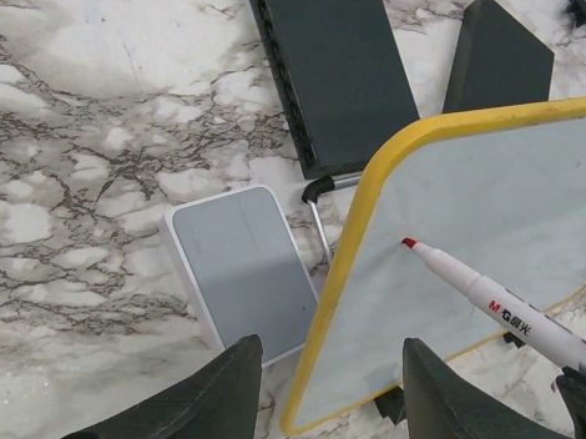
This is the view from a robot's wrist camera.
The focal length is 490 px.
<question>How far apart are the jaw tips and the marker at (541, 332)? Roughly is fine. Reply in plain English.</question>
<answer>6 cm.</answer>
